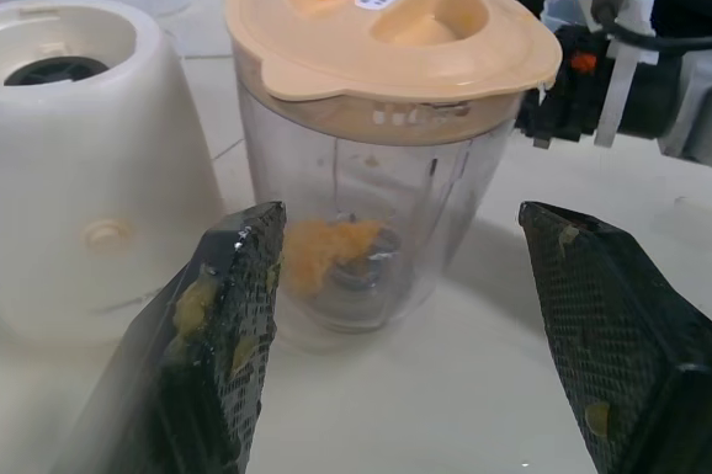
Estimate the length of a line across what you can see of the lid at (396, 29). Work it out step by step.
Real size: about 12.2 cm
Edge pixels: (229, 27), (549, 32)
Size in the image = sqrt((549 - 229)^2 + (32 - 27)^2) = 320 px
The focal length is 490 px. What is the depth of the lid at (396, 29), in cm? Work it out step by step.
Distance from the camera = focal length * real size / size in the image = 490 * 12.2 / 320 = 18.7 cm
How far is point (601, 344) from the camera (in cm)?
7.0
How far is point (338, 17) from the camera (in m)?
0.176
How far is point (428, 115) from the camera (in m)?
0.160
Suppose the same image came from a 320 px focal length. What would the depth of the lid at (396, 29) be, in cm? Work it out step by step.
Distance from the camera = focal length * real size / size in the image = 320 * 12.2 / 320 = 12.2 cm
